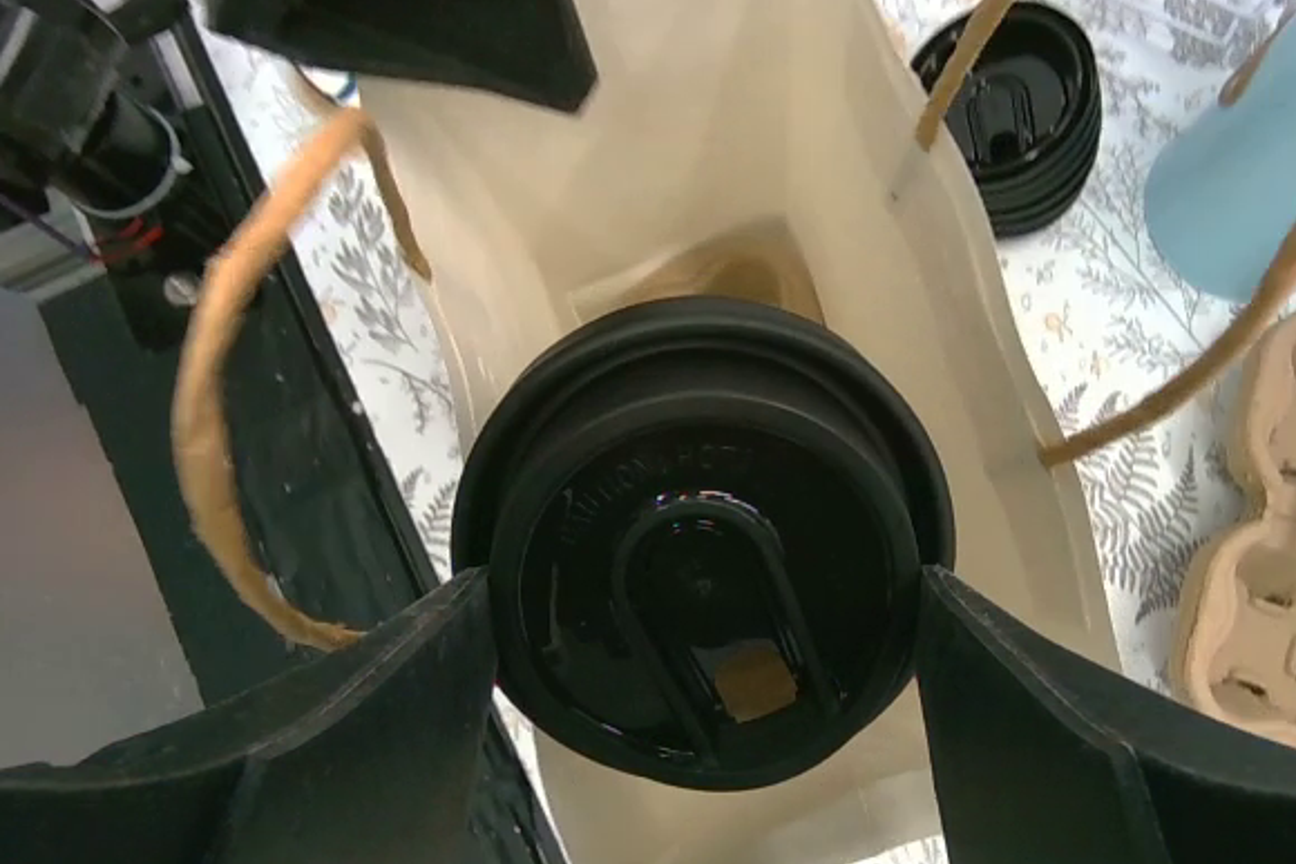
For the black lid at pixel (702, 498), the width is eight centimetres.
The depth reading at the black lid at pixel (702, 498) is fourteen centimetres.
